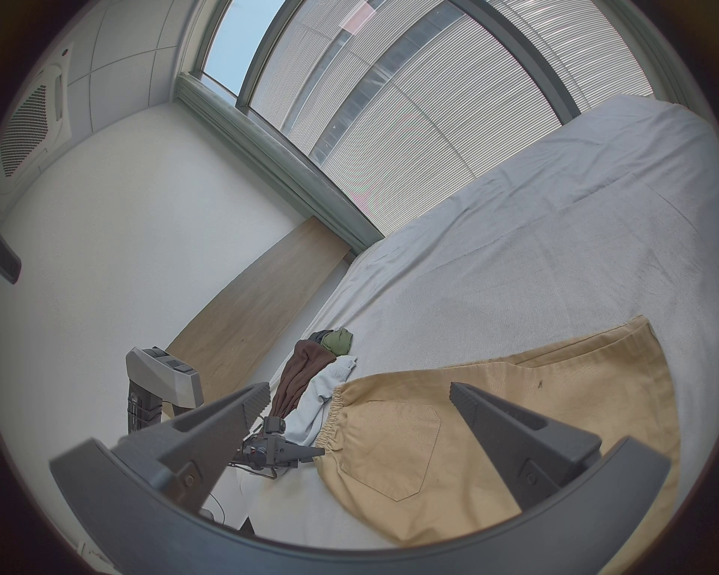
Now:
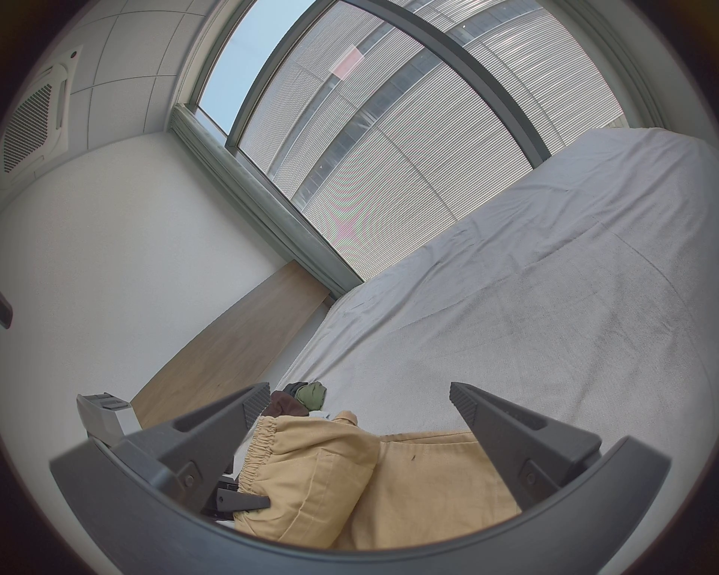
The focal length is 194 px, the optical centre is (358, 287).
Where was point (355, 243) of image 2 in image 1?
[377, 197]
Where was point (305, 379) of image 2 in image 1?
[330, 327]
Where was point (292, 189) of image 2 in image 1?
[307, 147]
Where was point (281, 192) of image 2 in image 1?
[297, 149]
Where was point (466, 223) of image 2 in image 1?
[494, 174]
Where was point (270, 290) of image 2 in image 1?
[291, 246]
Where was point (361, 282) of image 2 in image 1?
[382, 237]
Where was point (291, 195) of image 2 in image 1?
[308, 152]
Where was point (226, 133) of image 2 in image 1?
[235, 94]
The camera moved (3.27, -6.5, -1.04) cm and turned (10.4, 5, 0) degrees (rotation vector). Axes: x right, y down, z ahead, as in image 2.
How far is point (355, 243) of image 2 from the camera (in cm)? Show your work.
Match in image 1: (377, 197)
Lens distortion: small
With the camera's turn undone = (377, 197) rotated by (-10.4, -5, 0) degrees = (359, 237)
Parallax in y = 237 − 243 = -6 px, too small to triangulate
Depth ≈ 135.6 cm
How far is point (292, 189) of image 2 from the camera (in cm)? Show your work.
Match in image 1: (307, 147)
Lens distortion: too large to triangulate
Depth ≈ 132.5 cm
